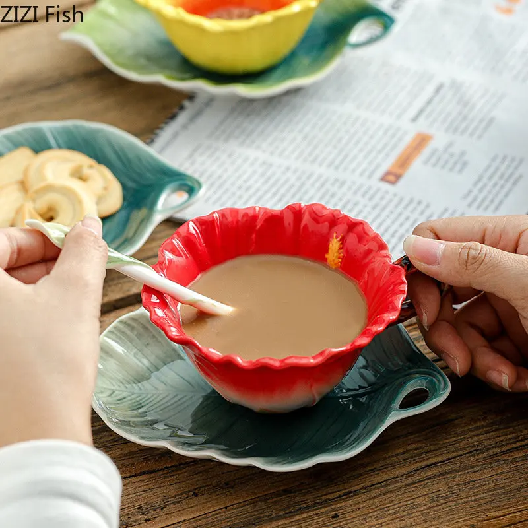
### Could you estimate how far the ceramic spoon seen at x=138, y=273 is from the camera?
51.2 cm

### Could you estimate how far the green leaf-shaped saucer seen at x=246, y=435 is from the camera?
53.0 cm

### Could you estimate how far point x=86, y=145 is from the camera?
70.7 cm

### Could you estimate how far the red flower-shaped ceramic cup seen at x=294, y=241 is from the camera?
56.4 cm

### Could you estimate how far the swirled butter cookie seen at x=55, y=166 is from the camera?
68.2 cm

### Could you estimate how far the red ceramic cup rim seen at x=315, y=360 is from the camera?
48.5 cm

